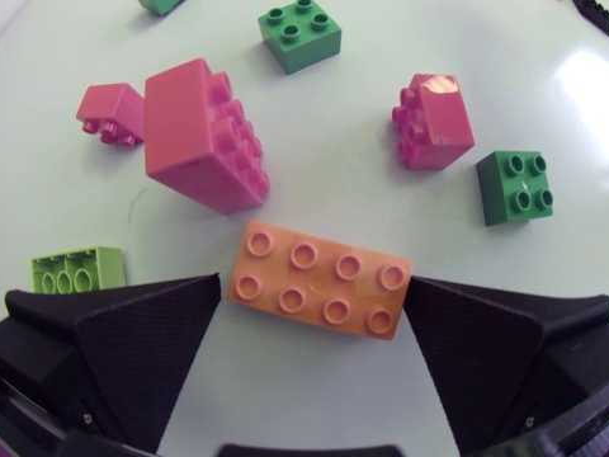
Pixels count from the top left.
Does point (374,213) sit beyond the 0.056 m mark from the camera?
yes
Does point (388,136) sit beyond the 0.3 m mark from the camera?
no
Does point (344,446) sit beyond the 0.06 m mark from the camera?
yes
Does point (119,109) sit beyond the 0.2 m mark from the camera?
no
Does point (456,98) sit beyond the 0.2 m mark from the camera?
no
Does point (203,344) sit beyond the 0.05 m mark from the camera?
yes
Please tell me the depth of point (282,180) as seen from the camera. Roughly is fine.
The camera is separated from point (282,180) by 0.12 m.
